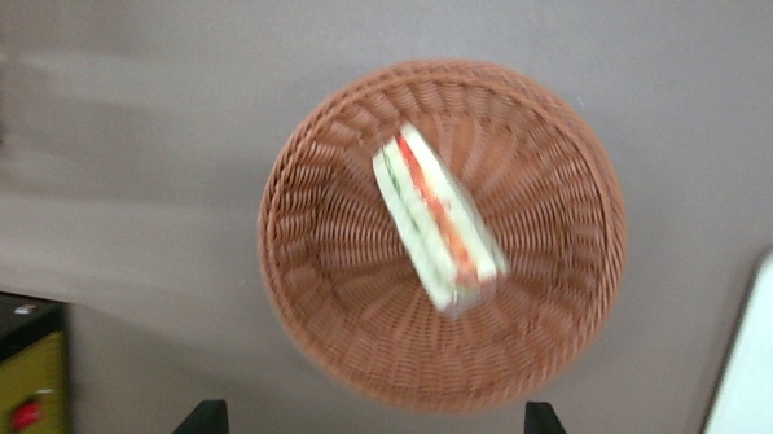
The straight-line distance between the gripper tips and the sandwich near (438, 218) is 0.198 meters.
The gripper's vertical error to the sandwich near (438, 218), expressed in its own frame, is 0.041 meters up.
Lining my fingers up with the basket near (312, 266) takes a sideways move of 0.080 meters to the left.
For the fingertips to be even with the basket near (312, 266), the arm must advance 0.286 meters.
